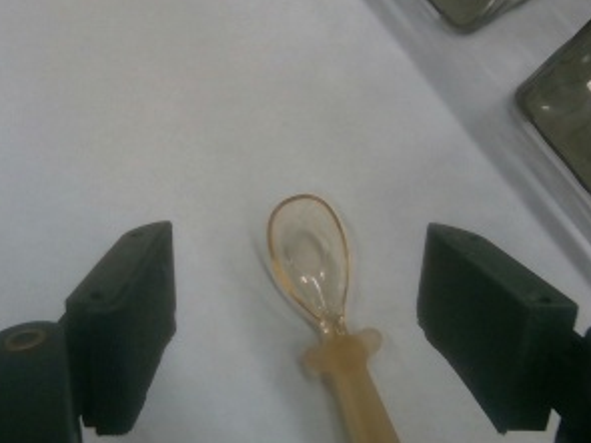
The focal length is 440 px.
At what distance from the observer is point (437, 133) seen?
18.5 cm

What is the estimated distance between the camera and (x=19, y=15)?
17.6 cm

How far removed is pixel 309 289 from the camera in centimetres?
16.1

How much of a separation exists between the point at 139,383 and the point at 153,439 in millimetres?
84

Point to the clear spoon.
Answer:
(313, 251)

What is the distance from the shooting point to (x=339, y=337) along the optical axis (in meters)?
0.152

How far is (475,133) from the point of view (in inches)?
7.35

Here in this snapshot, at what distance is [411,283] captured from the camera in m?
0.167

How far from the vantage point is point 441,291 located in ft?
0.304

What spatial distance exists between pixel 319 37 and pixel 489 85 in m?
0.076

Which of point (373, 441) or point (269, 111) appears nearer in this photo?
point (373, 441)

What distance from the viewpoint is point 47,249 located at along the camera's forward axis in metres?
0.153

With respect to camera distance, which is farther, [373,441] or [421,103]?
[421,103]

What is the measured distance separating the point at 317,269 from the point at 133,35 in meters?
0.125

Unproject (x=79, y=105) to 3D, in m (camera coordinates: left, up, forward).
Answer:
(0.087, 0.047, 0.169)

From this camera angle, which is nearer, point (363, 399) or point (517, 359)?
point (517, 359)

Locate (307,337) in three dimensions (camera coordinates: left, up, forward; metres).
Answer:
(-0.004, -0.042, 0.157)

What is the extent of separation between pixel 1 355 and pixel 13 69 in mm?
157
